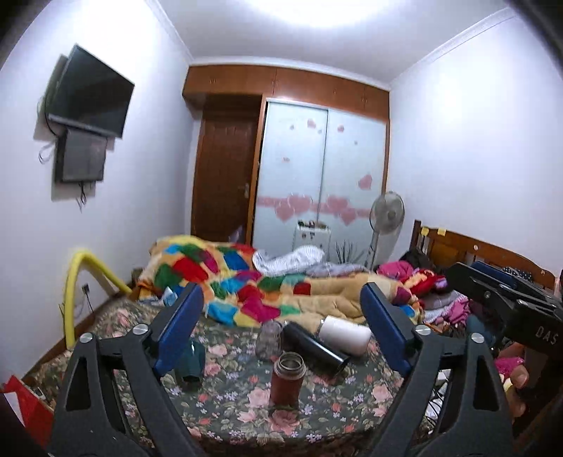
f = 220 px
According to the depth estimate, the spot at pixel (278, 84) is 2.13m from the camera.
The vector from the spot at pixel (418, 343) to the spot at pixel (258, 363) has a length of 0.49m.
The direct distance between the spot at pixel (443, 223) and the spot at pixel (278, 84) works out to 2.23m.
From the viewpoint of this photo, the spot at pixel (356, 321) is 0.79m away.
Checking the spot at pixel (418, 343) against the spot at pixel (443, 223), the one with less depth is the spot at pixel (418, 343).
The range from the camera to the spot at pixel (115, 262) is 1.33m.
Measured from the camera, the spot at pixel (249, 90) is 2.12m away.
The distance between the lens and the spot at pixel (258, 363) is 0.45m.
